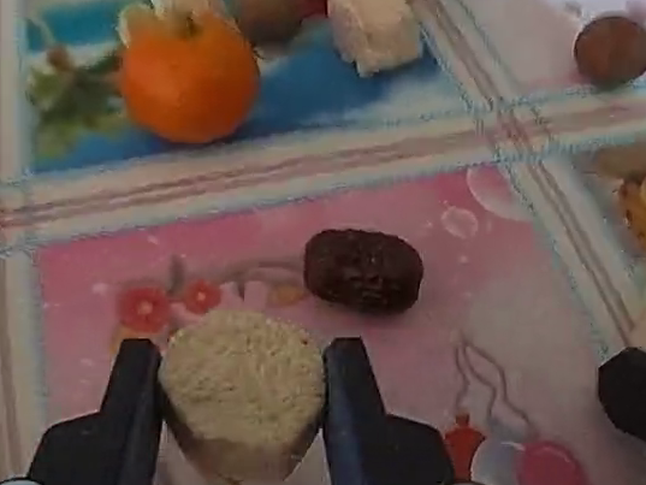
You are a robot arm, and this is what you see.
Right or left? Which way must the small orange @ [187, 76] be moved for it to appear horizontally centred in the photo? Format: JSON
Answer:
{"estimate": "right"}
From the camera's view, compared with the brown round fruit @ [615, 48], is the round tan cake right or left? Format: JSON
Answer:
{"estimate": "left"}
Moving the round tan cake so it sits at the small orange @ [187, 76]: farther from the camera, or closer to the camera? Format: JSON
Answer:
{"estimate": "farther"}
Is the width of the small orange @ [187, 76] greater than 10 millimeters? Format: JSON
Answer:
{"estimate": true}
